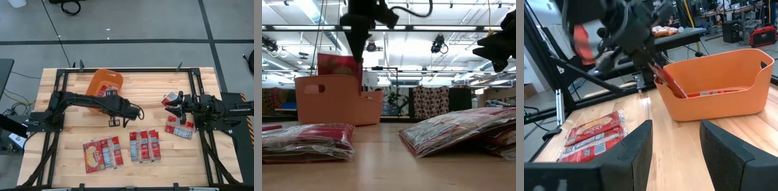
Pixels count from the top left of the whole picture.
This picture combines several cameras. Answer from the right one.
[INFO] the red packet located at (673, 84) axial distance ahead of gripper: 300 mm
